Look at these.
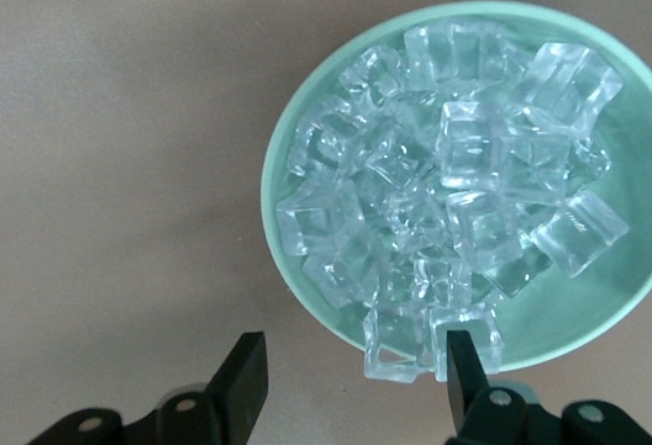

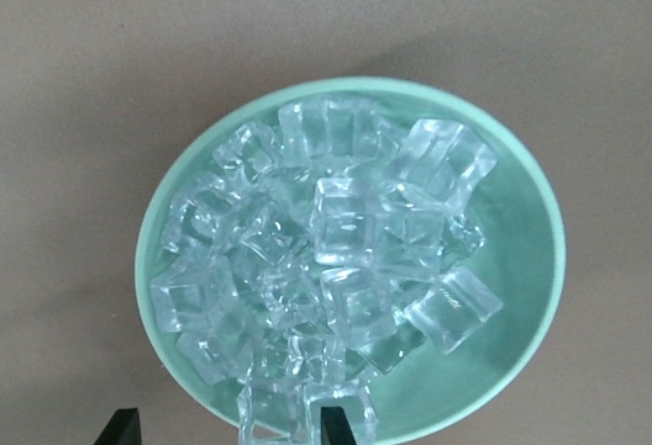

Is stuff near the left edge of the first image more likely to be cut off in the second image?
yes

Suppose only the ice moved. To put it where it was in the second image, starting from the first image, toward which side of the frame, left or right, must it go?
left

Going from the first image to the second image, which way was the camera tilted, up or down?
up

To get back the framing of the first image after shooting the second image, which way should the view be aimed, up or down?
down

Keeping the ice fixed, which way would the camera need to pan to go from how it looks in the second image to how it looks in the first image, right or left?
left

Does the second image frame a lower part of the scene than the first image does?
no

